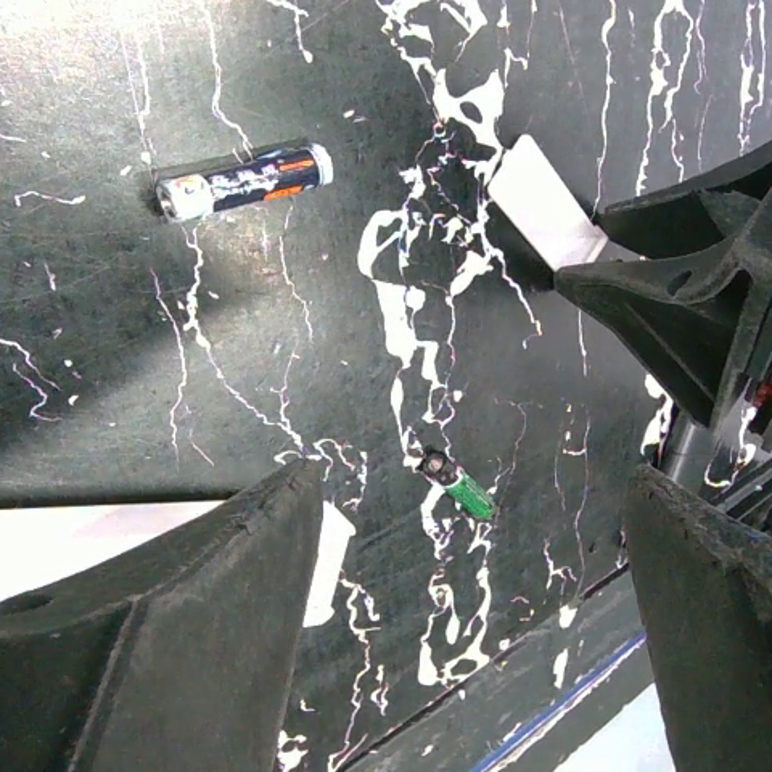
distance from camera to the green battery at 439,467 (centimeters) ... 25.3
the green battery at 439,467 lateral side ... left
